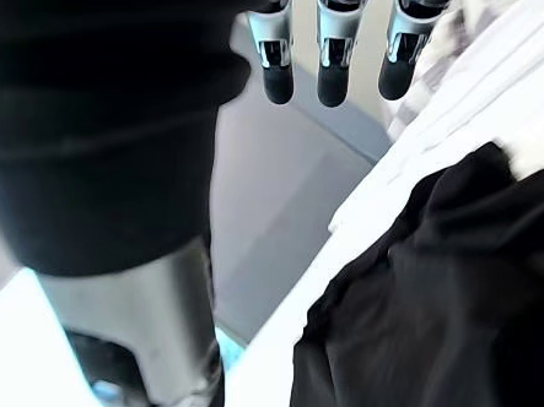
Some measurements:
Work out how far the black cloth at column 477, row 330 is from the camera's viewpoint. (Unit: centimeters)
Approximately 14.1 cm.
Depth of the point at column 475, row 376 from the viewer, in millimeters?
Approximately 127 mm.
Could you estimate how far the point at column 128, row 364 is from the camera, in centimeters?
Approximately 7.9 cm.
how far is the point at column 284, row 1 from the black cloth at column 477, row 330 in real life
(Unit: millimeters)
Approximately 143 mm.
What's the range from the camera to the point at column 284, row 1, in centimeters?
Approximately 12.3 cm.
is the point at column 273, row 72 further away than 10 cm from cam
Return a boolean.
True
